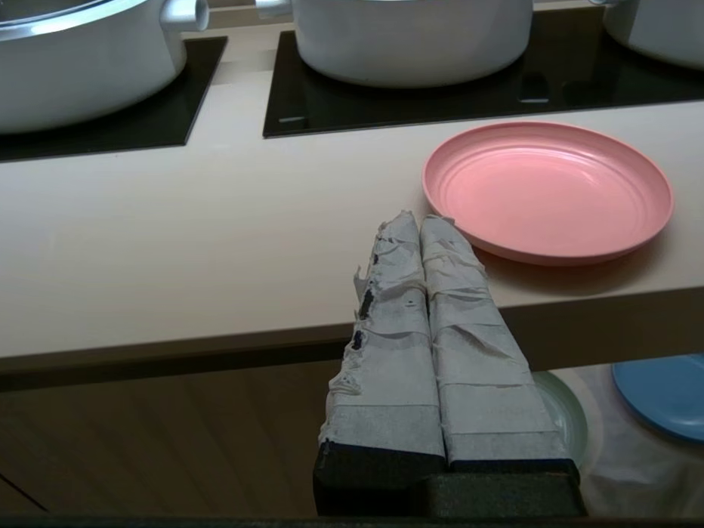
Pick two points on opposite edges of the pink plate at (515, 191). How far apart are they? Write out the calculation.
Actual size ≈ 19.0 cm
Endpoints: (424, 186), (672, 201)
Size in the image = √((672 − 424)² + (201 − 186)²) = 248 px
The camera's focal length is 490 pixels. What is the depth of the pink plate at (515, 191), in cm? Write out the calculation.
Depth = focal length × actual size ÷ size in the image = 490 × 19.0 ÷ 248 = 37.5 cm
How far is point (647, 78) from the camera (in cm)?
58.9
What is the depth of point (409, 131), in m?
0.525
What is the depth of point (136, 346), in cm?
33.0
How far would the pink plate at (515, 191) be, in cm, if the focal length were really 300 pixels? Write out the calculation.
Depth = focal length × actual size ÷ size in the image = 300 × 19.0 ÷ 248 = 23.0 cm
